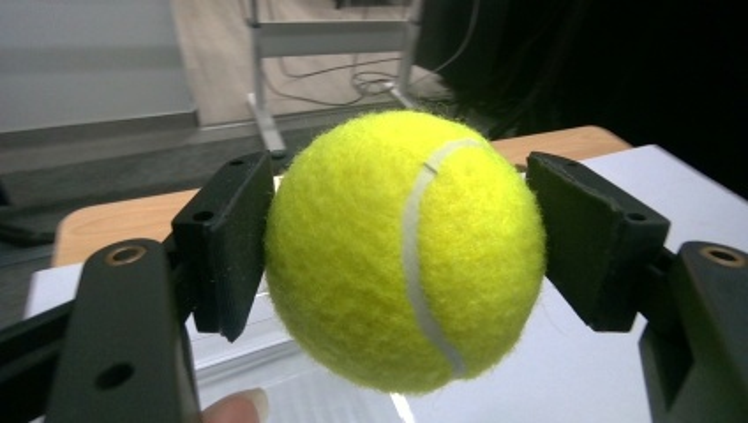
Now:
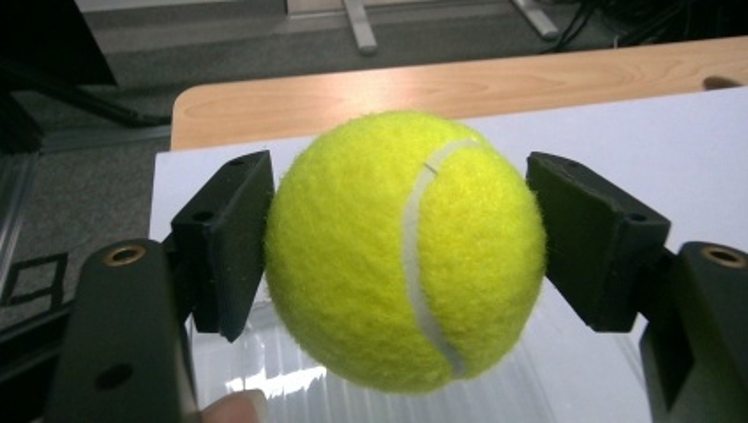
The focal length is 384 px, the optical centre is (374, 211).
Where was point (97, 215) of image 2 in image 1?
out of view
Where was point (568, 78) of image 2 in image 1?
hidden
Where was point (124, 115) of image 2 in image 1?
[16, 235]
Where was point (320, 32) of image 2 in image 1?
[231, 140]
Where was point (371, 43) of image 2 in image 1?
[280, 147]
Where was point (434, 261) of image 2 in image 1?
moved
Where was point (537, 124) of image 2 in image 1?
hidden
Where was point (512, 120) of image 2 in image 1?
hidden
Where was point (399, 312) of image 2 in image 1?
moved
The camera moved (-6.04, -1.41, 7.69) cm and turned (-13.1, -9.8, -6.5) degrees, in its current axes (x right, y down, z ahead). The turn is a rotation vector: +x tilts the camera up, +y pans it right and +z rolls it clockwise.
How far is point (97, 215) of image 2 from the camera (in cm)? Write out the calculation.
Same point in image 1: out of view, so can't triangulate
Depth: about 101.8 cm
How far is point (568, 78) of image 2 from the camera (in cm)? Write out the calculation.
Same point in image 1: hidden, so can't triangulate
Depth: about 39.8 cm
